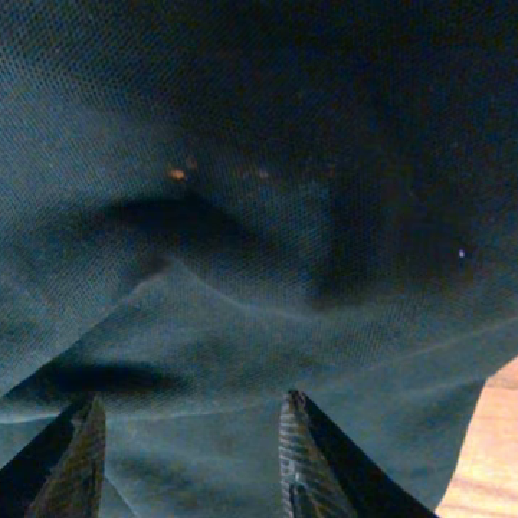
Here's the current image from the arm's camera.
> what correction lines the end effector up with the black fabric seen at (183, 207)? horizontal and vertical
Left by 2mm; up by 34mm.
> If I'm looking through this camera, how far away is the black fabric seen at (183, 207)?
Around 117mm.
